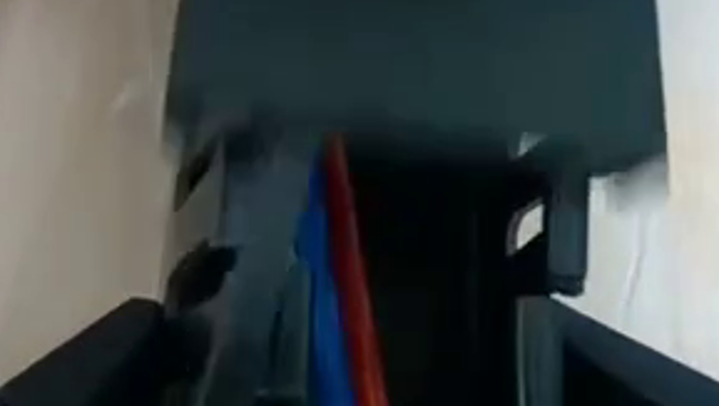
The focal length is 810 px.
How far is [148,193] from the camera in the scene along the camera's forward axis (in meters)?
0.117

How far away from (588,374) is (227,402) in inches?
1.41

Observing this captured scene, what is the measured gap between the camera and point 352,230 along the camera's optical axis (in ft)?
0.292

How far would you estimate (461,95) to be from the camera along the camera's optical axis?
0.268 ft

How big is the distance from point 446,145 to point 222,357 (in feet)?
0.099

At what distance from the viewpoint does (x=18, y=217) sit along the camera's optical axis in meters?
0.110

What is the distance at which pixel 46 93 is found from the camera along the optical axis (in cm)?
11.6

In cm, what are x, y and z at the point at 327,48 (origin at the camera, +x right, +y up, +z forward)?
(-0.3, 1.5, 8.0)

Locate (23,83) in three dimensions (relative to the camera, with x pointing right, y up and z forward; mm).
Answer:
(-51, 18, 116)

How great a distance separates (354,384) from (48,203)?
0.054 metres

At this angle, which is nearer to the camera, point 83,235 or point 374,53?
point 374,53

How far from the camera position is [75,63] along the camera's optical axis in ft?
0.390

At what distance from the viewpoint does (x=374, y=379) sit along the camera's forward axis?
8.9cm

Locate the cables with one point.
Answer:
(342, 354)

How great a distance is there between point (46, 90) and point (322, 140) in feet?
0.189

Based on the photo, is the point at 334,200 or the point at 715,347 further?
the point at 715,347

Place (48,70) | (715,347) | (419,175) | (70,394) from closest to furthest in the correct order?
(70,394) → (419,175) → (48,70) → (715,347)

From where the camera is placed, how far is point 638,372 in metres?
0.081
